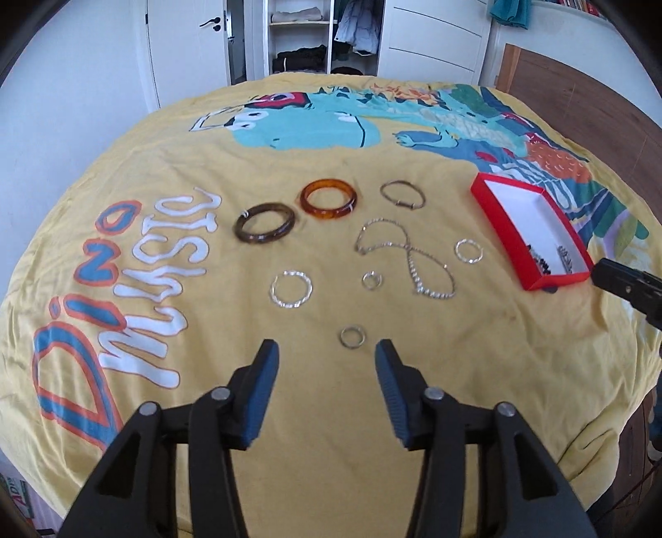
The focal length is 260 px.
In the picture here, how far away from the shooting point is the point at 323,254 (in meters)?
0.273

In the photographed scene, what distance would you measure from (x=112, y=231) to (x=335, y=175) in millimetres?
359

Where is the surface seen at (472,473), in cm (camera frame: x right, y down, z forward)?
(11.8, 15.9, 13.6)

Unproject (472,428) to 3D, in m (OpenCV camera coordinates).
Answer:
(0.046, 0.047, 0.061)

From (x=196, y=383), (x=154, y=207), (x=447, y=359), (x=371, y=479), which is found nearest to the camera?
(x=371, y=479)

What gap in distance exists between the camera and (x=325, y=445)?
0.516ft

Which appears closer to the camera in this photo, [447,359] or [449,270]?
[447,359]

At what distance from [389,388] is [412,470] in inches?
4.87

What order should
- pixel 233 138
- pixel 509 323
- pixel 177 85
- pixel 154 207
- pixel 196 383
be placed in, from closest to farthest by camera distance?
pixel 196 383, pixel 509 323, pixel 154 207, pixel 233 138, pixel 177 85

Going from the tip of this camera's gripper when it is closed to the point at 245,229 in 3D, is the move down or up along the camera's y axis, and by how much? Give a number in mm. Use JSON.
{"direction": "up", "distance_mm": 95}

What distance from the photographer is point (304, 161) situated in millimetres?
382

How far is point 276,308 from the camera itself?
0.748 feet

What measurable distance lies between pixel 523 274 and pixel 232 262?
358mm

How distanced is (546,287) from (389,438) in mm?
296

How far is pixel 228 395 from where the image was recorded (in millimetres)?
73

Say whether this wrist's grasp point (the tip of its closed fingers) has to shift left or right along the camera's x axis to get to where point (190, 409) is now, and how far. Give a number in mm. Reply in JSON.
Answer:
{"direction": "left", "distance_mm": 47}

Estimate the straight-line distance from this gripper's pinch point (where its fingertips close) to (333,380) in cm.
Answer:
7.5

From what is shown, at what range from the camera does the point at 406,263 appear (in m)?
0.272

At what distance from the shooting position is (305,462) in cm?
14.8

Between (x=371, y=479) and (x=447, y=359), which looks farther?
(x=447, y=359)

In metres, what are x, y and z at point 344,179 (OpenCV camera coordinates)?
(0.024, -0.148, 0.358)

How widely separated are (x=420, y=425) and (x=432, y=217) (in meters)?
0.314

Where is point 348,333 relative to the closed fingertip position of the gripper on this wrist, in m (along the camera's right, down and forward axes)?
(0.019, 0.013, 0.087)

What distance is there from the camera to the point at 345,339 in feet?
0.703

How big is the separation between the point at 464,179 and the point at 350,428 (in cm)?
42.7

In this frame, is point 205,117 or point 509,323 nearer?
point 509,323

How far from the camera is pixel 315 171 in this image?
1.200 ft
